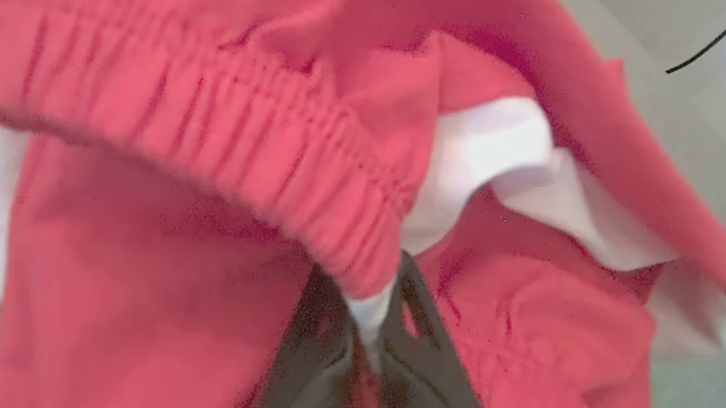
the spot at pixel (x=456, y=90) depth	0.11 meters
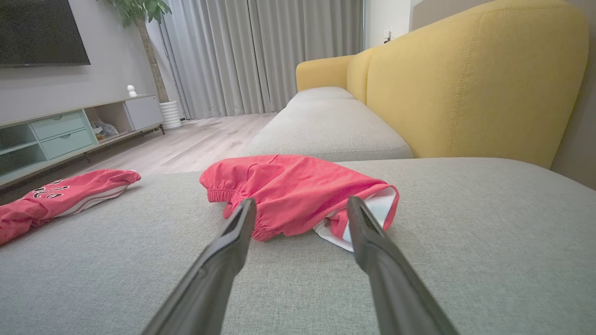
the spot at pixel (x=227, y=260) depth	0.08 meters
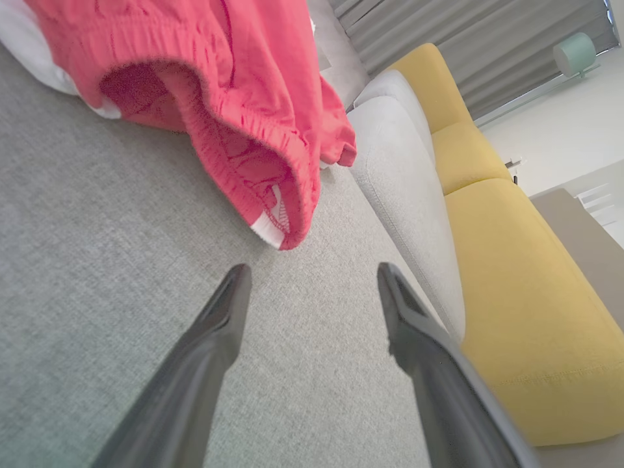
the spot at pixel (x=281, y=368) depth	0.17 meters
